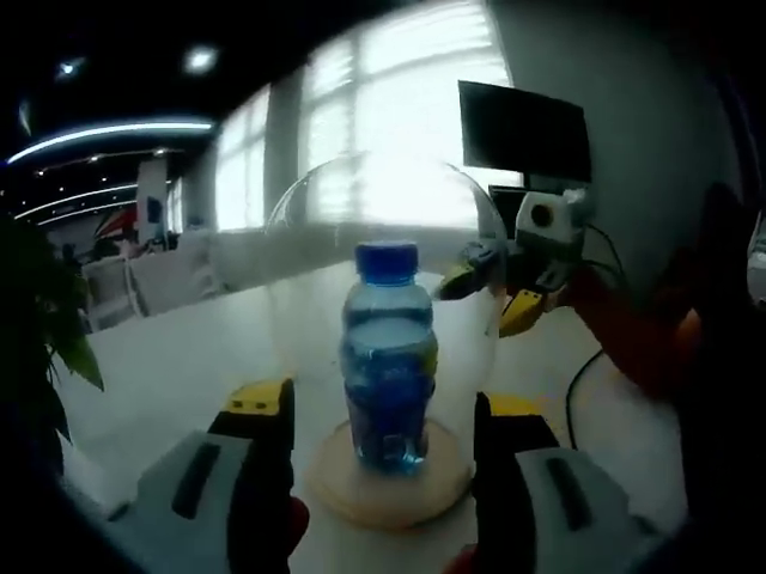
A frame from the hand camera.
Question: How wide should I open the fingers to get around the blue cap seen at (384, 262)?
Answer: 2.5cm.

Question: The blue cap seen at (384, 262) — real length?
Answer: 3.7cm.

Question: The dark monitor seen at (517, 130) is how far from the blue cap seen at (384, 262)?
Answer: 100.1cm.

